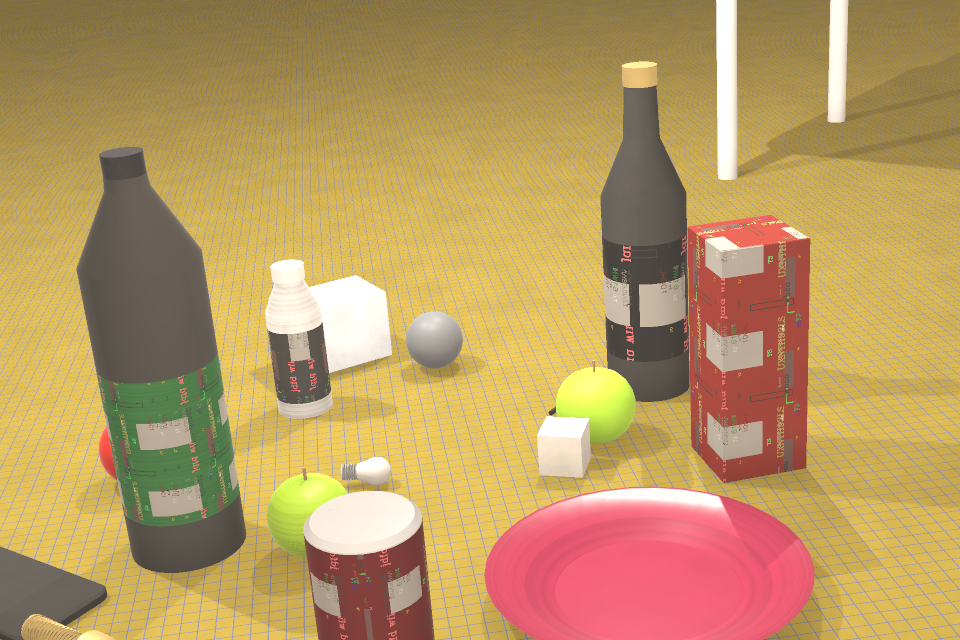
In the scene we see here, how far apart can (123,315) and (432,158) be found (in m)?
1.256

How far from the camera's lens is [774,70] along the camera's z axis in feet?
8.497

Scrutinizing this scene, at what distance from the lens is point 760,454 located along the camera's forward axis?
104.1cm

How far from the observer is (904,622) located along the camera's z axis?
0.852 m

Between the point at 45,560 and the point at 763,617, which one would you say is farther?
the point at 45,560

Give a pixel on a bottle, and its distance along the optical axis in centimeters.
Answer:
(297, 344), 119.1 centimeters

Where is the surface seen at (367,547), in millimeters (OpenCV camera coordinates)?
(-67, 136, 780)

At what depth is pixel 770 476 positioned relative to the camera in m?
1.048

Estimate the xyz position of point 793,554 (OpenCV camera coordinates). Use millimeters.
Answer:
(216, 162, 901)

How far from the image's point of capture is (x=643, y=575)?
3.016 feet

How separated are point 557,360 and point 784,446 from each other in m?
0.313

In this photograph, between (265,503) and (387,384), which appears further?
(387,384)

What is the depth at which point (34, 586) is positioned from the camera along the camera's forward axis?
958 millimetres

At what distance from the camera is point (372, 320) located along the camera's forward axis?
1322 millimetres

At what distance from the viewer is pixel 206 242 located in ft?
5.814

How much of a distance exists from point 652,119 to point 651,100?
0.016m

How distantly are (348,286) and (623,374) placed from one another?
1.035ft

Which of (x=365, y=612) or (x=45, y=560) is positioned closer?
(x=365, y=612)
